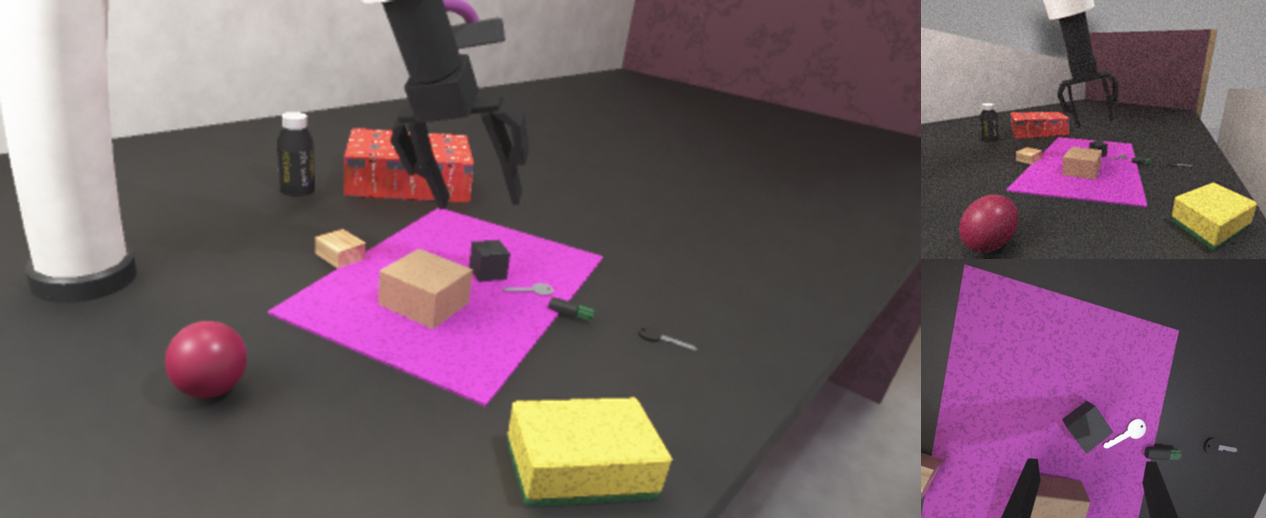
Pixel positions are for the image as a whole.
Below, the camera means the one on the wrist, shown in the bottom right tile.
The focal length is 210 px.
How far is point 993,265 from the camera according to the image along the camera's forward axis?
0.196m

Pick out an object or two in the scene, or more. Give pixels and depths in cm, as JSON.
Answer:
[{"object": "box", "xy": [1060, 499], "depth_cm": 19.2}, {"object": "key", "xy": [1130, 431], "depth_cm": 24.4}, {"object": "cube", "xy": [1087, 426], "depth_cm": 19.8}, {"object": "plug", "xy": [1162, 453], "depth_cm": 24.8}]

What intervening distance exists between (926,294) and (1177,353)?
258mm

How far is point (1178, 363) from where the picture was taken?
25.9 cm

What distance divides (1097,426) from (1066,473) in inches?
2.79

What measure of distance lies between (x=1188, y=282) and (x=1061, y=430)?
225 millimetres

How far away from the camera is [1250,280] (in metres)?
0.277

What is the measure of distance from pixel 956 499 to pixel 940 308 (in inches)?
6.97

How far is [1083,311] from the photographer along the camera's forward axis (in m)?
0.220

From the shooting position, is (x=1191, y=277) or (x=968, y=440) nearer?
(x=968, y=440)

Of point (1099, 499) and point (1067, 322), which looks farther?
point (1099, 499)

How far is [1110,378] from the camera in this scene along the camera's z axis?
235mm

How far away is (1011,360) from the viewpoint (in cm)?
20.5

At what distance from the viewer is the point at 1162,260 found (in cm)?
24.1

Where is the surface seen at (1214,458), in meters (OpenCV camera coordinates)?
(0.164, 0.094, 0.289)

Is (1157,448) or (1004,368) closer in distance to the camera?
(1004,368)

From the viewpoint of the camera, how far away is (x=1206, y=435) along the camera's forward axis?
282 millimetres

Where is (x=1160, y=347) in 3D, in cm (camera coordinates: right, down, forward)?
(7.7, -4.8, 24.7)
